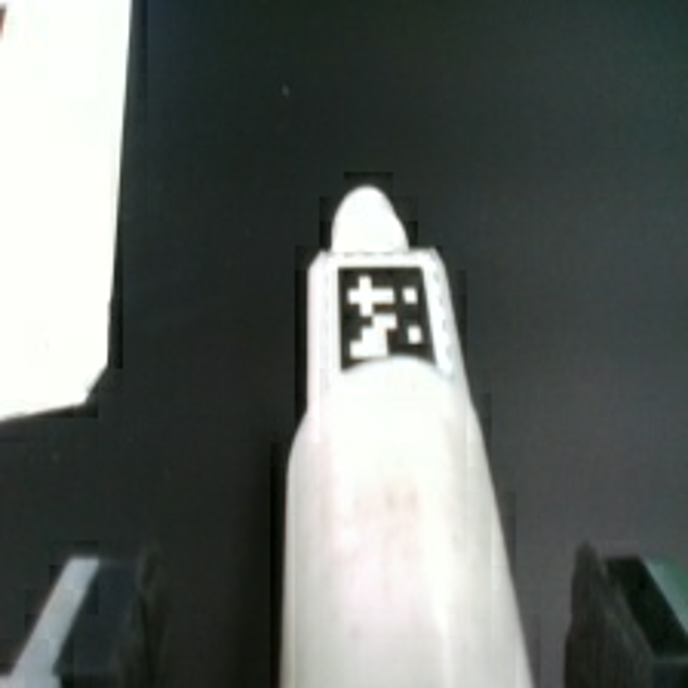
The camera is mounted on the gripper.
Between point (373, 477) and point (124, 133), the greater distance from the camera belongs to point (124, 133).
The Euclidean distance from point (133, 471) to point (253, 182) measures 2.7 in.
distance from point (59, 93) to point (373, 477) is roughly 6.3 in
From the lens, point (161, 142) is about 6.7 in away.
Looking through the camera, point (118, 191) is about 6.3 in away.
